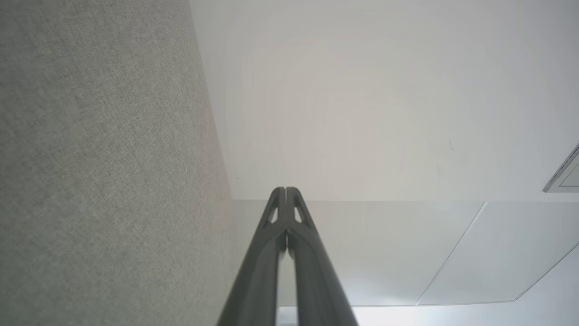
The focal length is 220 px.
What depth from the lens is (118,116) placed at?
16.3 centimetres

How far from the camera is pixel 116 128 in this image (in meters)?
0.162

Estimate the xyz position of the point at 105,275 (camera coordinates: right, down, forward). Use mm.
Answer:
(-122, 80, 141)

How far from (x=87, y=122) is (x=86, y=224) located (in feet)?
0.217

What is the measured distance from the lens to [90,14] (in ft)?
0.463

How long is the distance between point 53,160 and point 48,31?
73 millimetres

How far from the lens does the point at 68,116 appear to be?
0.128 m

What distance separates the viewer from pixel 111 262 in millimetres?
143

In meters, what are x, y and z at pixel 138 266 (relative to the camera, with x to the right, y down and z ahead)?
(-0.119, 0.087, 0.171)

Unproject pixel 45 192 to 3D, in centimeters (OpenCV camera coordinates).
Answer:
(-13.5, 2.0, 11.6)

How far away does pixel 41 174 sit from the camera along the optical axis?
0.374 ft

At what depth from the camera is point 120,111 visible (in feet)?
0.544

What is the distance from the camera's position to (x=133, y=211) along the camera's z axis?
16.8cm

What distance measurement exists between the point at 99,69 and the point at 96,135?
47mm

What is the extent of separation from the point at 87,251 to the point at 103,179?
0.154 feet

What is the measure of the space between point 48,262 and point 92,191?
0.046 m

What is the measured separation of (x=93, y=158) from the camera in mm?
143
